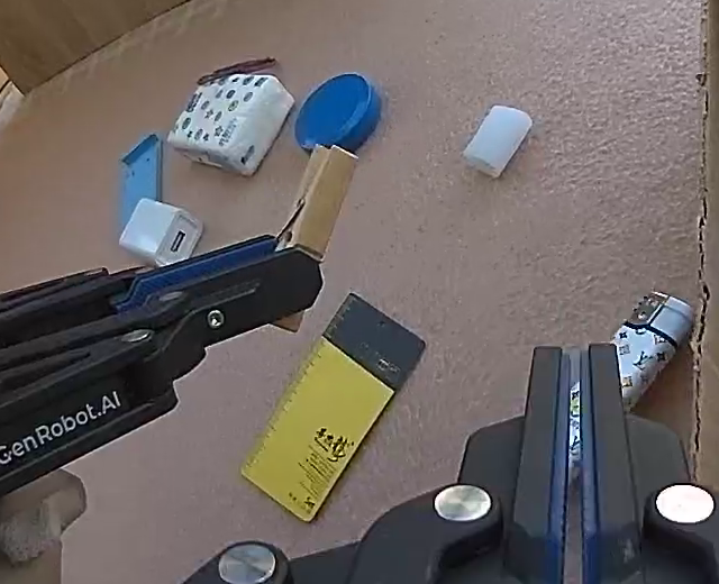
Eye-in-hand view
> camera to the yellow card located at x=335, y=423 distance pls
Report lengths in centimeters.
29.1 cm.
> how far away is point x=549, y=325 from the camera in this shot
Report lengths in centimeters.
Estimated at 25.1 cm.
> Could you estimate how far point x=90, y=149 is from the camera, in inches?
I'd estimate 21.9 in.
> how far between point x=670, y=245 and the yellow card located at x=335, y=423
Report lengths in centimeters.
Around 15.4 cm.
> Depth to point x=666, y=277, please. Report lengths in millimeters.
230 mm.
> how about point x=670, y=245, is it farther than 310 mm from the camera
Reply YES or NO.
NO
